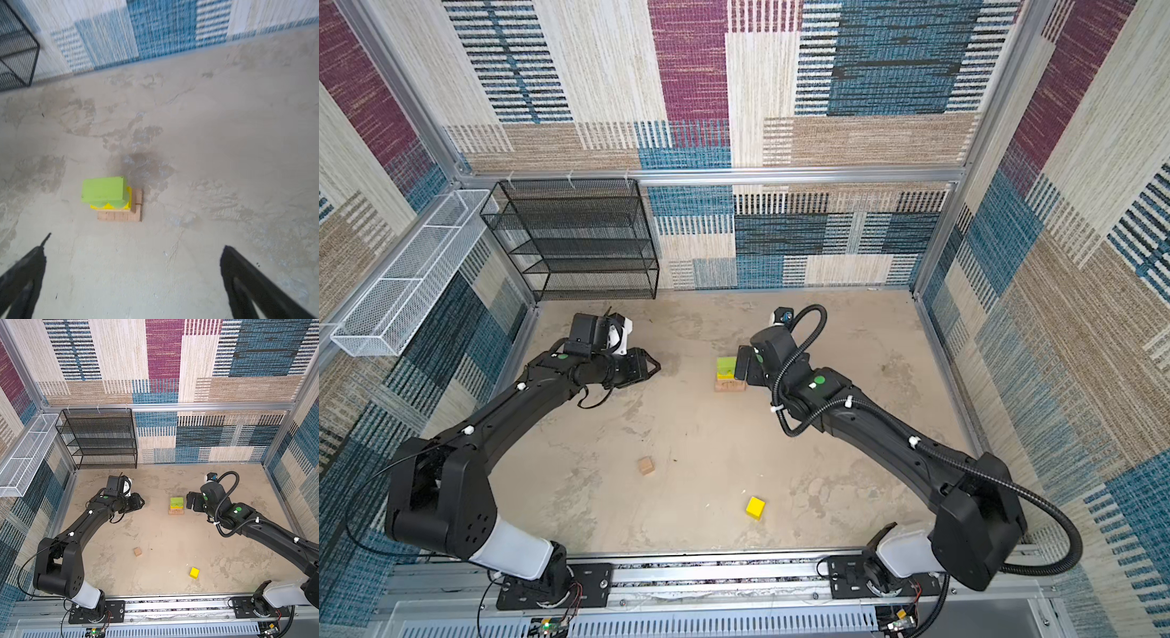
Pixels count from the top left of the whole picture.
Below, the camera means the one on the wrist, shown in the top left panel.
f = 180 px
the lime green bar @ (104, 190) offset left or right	Left: 0.036 meters.
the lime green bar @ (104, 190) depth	0.240 meters.
